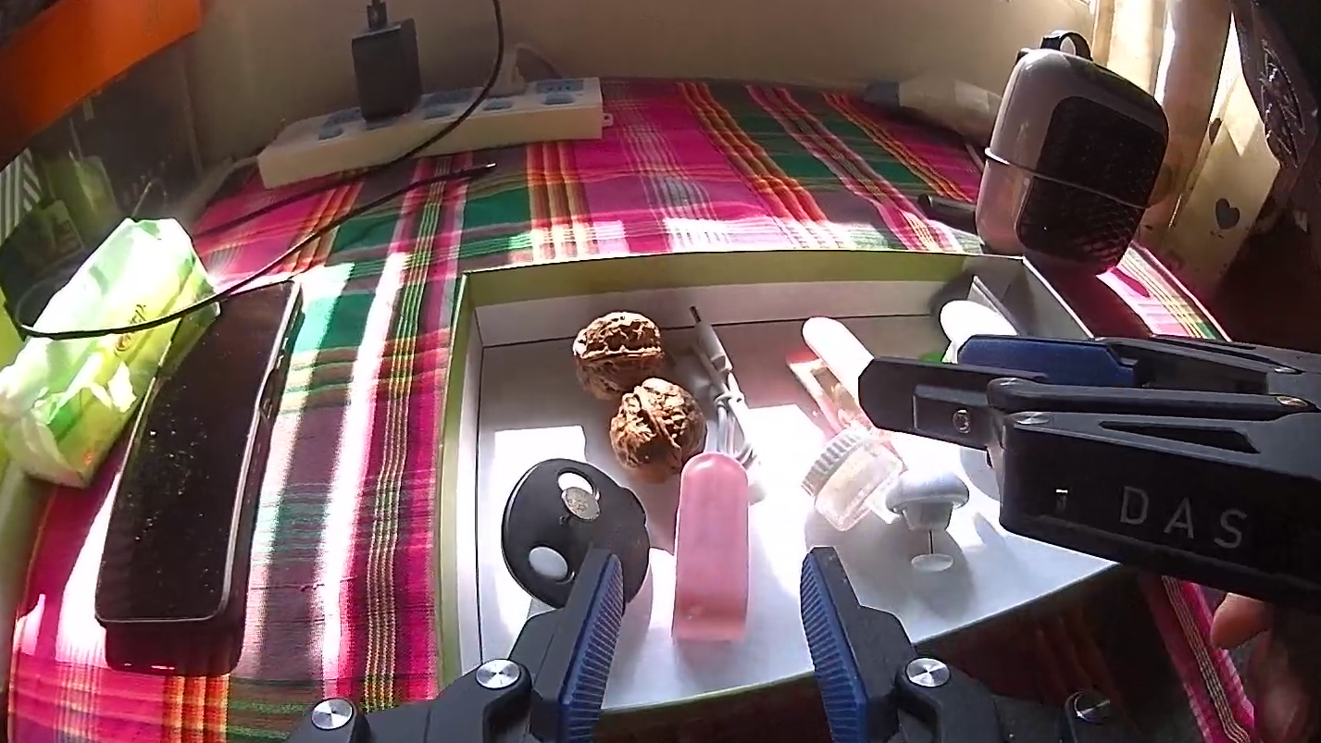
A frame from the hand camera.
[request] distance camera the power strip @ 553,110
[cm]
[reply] About 32.1 centimeters.
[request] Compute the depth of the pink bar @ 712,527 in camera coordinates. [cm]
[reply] About 13.8 centimeters.
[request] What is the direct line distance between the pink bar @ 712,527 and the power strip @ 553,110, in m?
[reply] About 0.309 meters.
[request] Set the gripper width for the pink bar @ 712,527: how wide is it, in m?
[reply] About 0.018 meters.
